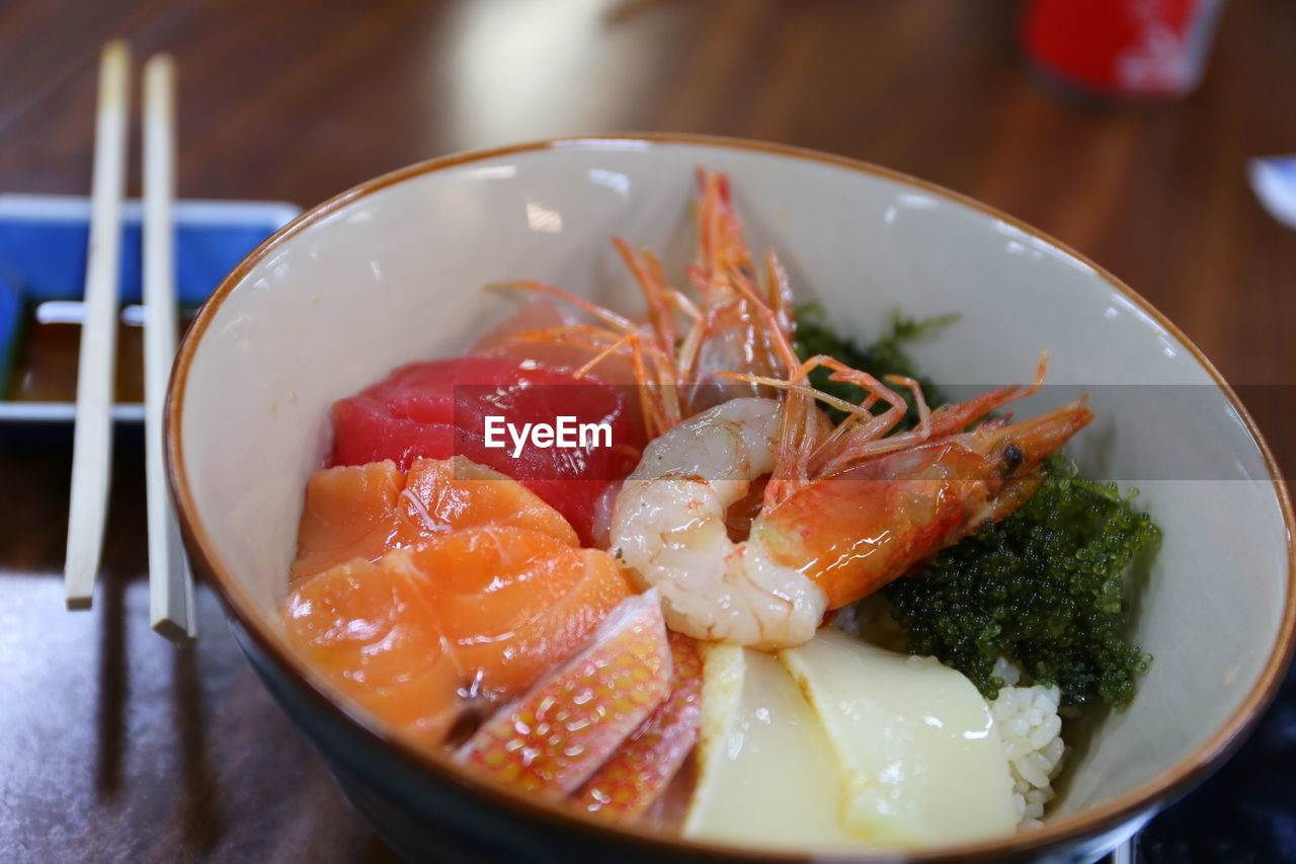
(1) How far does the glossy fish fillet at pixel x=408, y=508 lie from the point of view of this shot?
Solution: 24.1 cm.
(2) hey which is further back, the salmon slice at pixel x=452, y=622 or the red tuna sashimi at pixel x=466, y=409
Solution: The red tuna sashimi.
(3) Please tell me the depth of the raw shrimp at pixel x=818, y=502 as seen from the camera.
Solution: 24.6 cm.
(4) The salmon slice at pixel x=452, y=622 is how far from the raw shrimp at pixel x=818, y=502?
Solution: 6.5 cm.
